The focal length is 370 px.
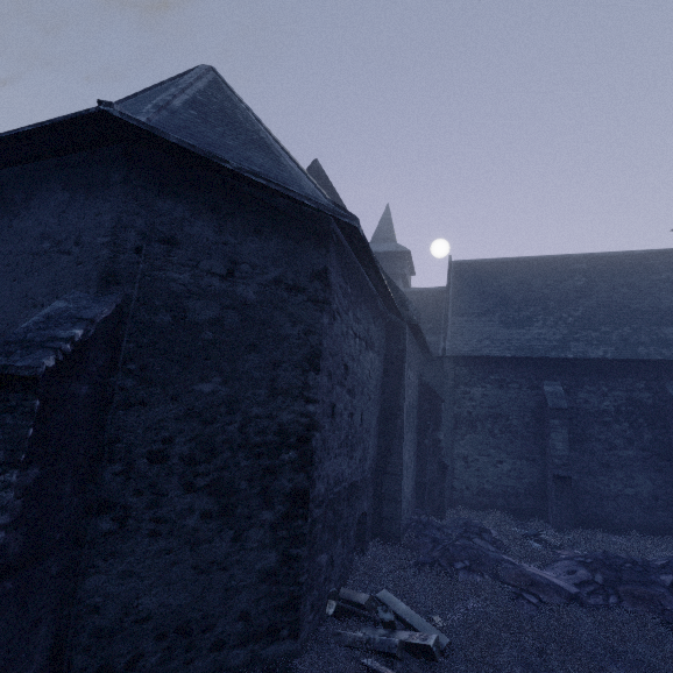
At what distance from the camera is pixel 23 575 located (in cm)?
359

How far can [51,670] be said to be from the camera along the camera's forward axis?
13.1ft

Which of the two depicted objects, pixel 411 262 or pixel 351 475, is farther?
pixel 411 262

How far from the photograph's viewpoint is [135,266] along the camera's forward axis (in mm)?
4987

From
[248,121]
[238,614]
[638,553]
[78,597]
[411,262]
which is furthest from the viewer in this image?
[411,262]

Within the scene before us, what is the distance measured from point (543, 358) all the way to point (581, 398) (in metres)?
2.20

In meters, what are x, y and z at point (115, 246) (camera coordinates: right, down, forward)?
(-2.92, -1.20, 4.89)

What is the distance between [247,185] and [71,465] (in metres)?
4.57

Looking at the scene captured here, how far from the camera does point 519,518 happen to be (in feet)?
50.3

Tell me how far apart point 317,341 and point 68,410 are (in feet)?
11.5

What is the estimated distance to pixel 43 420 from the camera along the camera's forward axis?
12.0 feet

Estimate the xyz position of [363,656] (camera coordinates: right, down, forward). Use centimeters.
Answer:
(40, 466, 547)

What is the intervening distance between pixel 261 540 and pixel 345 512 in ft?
9.26

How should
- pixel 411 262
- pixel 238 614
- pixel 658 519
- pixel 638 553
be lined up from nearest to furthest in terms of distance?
pixel 238 614 → pixel 638 553 → pixel 658 519 → pixel 411 262

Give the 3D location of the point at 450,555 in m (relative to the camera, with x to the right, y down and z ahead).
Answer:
(2.83, 5.48, 9.37)

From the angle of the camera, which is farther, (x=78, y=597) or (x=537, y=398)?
(x=537, y=398)

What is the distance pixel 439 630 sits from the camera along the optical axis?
21.5ft

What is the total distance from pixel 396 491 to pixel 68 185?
34.6 ft

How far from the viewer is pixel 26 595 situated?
3635 mm

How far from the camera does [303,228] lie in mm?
6460

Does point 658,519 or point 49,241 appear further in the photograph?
point 658,519

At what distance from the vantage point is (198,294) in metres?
5.37

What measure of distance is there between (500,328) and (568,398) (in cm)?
418
